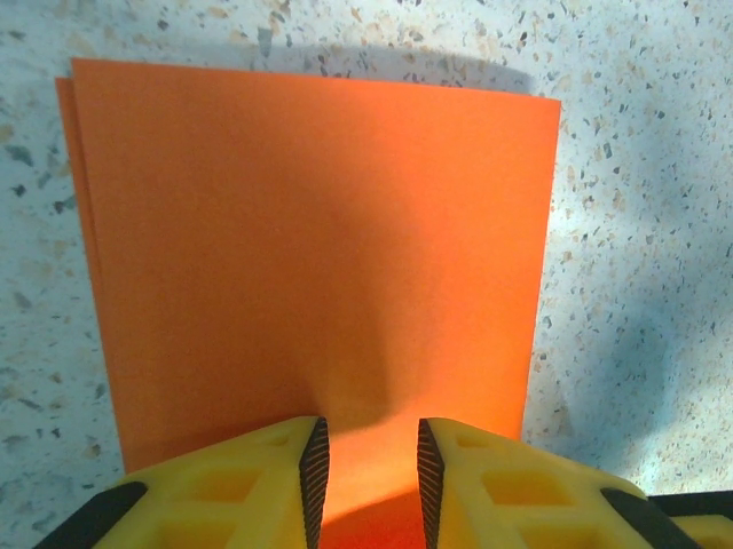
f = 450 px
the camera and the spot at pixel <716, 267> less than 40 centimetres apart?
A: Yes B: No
A
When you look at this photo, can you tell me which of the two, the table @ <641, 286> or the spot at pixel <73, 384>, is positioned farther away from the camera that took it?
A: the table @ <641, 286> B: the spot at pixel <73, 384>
A
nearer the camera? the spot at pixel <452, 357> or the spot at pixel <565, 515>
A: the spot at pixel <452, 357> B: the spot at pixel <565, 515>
B
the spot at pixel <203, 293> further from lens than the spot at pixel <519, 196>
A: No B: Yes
A
